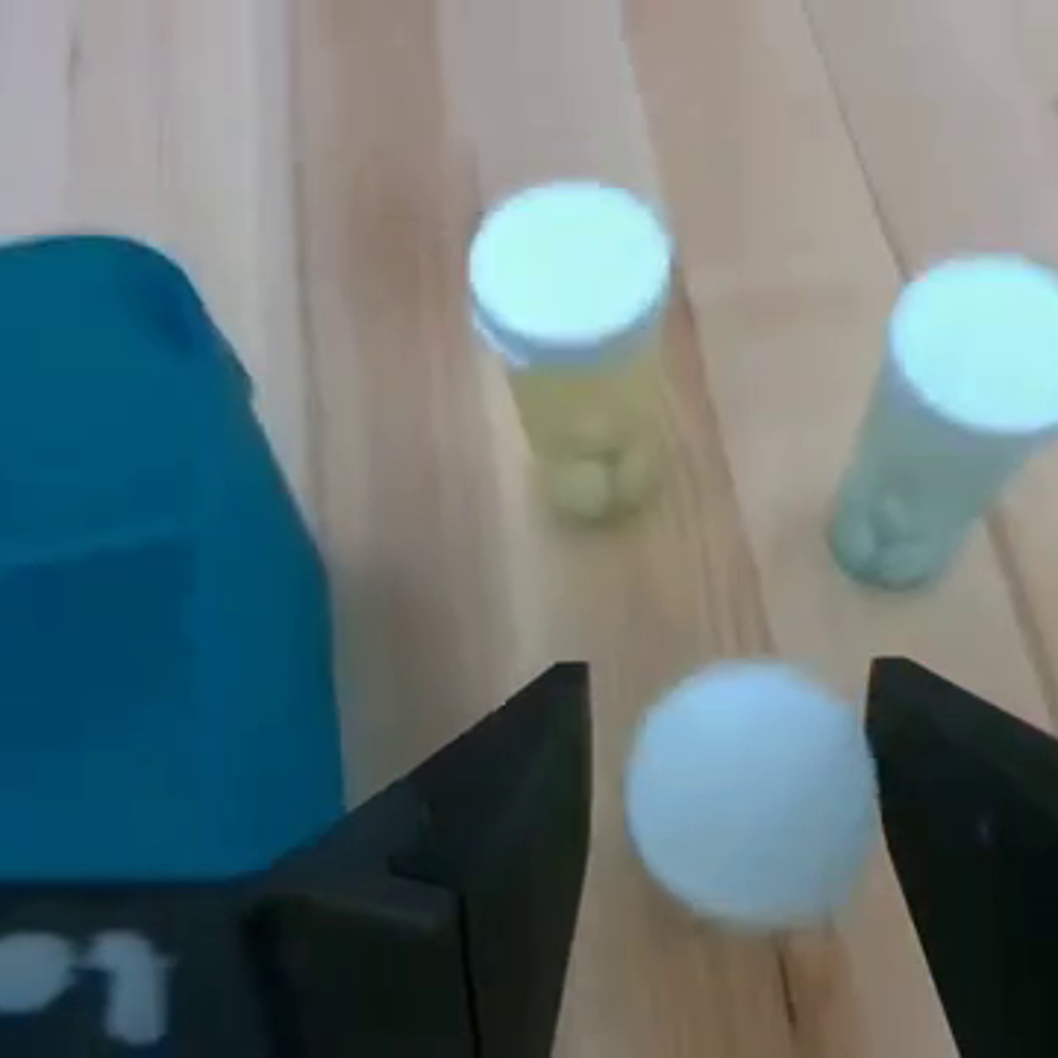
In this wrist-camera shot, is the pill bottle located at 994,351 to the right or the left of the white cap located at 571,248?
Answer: right
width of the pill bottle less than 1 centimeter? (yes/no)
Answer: No.
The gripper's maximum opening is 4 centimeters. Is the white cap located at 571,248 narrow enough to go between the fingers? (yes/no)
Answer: Yes.
